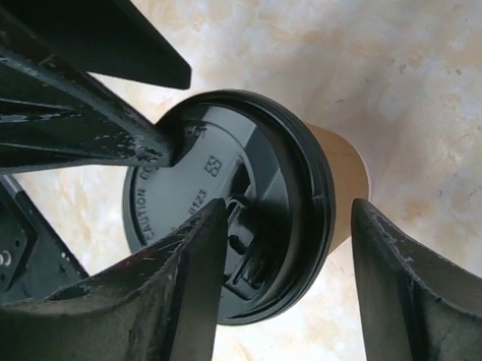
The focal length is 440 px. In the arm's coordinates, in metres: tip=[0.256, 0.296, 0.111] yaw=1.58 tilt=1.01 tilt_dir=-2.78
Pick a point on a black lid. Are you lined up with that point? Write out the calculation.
Black lid: pixel (251, 161)
Going straight down, the gripper lands at: (289, 209)
Gap right in the picture ~ -0.012 m
Gap up in the picture ~ 0.016 m
Picture right, in the arm's axes = (cos(yaw), sin(yaw)) = (cos(1.58), sin(1.58)) = (-0.009, 1.000)
Picture up, in the arm's axes = (-sin(yaw), cos(yaw)) = (-1.000, -0.009)
Move = gap right * picture right + gap up * picture up = -0.012 * (-0.009, 1.000) + 0.016 * (-1.000, -0.009) = (-0.016, -0.012) m
Goal = tip + move = (0.256, 0.296) + (-0.016, -0.012) = (0.240, 0.284) m
Distance to move = sqrt((-0.016)**2 + (-0.012)**2) = 0.02000 m
Lined up (within 0.02 m)? 0.02000 >= 0.02, so no
